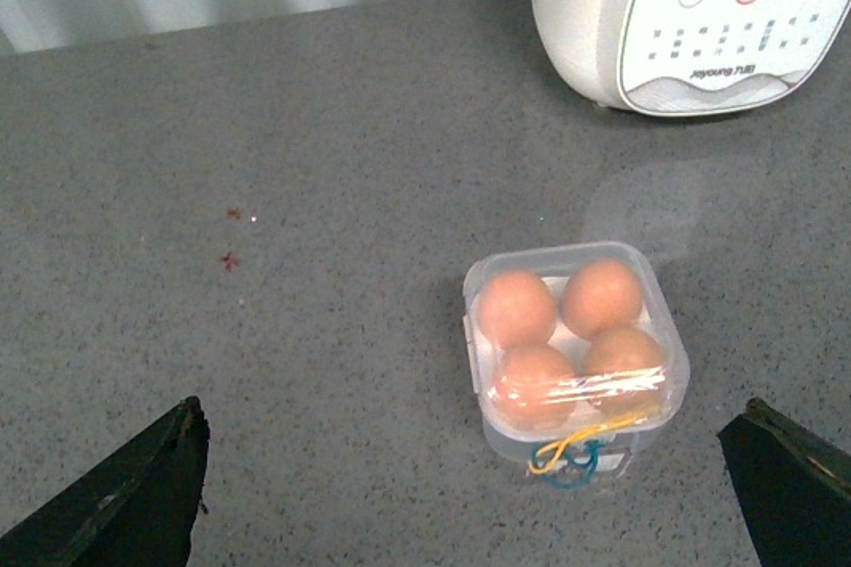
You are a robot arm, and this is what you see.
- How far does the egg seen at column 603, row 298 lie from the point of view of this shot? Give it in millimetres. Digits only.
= 328
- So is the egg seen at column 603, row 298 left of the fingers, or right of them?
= right
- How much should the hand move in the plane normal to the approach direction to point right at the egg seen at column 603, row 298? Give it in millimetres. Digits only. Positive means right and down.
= [92, 99]
